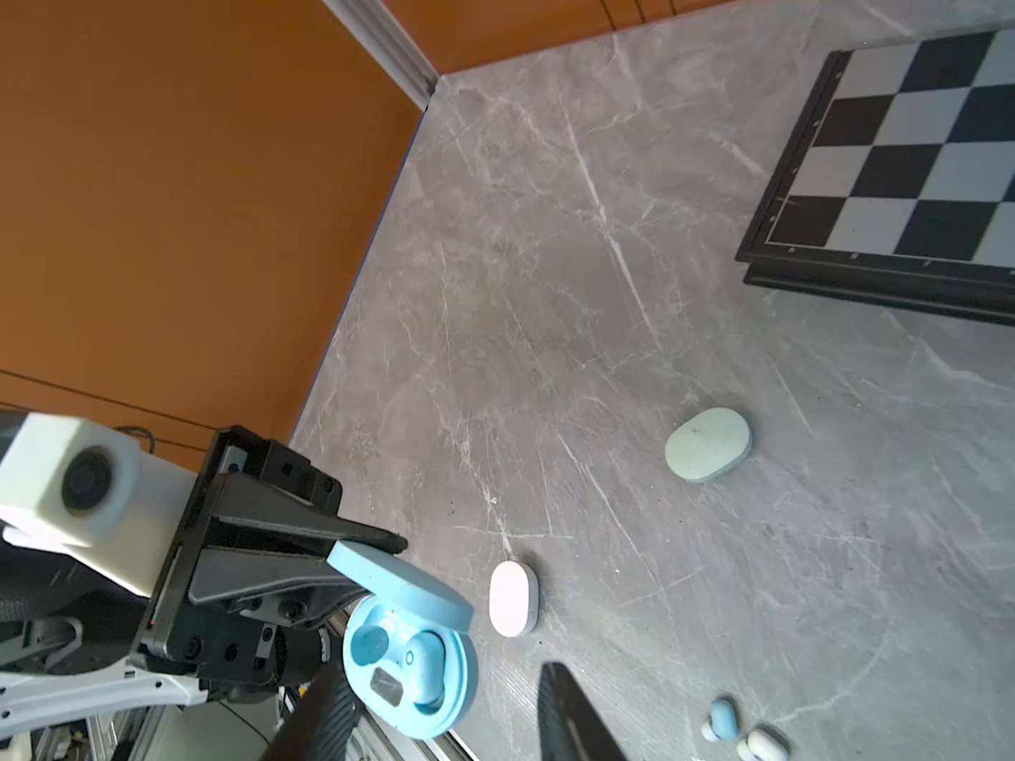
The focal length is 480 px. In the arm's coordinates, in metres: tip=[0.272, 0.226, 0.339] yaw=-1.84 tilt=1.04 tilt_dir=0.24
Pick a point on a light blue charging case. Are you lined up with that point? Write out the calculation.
Light blue charging case: pixel (407, 644)
Spot straight below the gripper: (744, 637)
Offset right in the image ≈ -0.062 m
Offset up in the image ≈ 0.005 m
Image right, in the arm's axes = (cos(yaw), sin(yaw)) = (cos(-1.84), sin(-1.84)) = (-0.266, -0.964)
Image up, in the arm's axes = (-sin(yaw), cos(yaw)) = (0.964, -0.266)
Move = offset right × image right + offset up × image up = -0.062 × (-0.266, -0.964) + 0.005 × (0.964, -0.266) = (0.021, 0.058) m
Target = tip + move = (0.272, 0.226) + (0.021, 0.058) = (0.293, 0.284) m
Distance to move = √(0.021² + 0.058²) = 0.062 m
Lined up (within 0.02 m)? 0.062 ≥ 0.02, so no
